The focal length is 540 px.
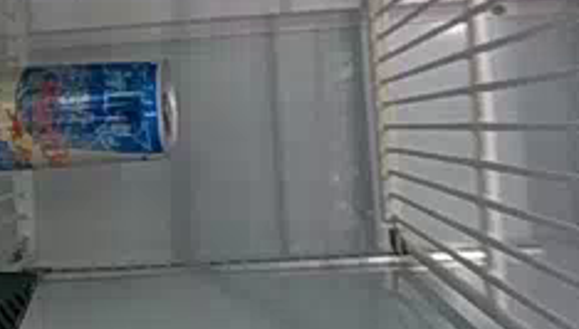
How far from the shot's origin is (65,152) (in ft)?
0.810

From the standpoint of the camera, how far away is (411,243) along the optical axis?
0.391m

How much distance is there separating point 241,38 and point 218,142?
0.281 feet

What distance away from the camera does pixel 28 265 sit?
0.398 metres

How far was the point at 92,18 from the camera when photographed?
403mm

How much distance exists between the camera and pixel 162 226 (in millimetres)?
428

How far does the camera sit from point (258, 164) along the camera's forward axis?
0.435 metres

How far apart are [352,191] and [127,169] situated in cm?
18.2

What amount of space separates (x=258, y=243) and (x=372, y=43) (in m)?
0.180

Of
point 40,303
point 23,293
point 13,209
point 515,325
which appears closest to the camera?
point 23,293

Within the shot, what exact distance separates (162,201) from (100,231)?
54 millimetres

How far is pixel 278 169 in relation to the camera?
0.437 m

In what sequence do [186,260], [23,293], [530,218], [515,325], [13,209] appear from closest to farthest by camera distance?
[23,293] < [530,218] < [515,325] < [13,209] < [186,260]

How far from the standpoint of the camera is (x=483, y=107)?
0.253m

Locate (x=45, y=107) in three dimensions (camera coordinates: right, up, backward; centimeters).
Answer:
(-11.4, 2.6, -23.9)

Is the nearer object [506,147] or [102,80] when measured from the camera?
[102,80]

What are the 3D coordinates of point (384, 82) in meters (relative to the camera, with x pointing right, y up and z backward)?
(0.068, 0.060, -0.399)

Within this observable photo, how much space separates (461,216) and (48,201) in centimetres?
32.8

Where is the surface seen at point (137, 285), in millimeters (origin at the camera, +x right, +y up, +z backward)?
(-105, -83, -367)

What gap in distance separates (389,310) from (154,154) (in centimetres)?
15.4

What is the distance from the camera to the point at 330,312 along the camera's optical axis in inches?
12.07

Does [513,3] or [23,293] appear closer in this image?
[23,293]

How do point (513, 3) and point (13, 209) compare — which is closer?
point (13, 209)
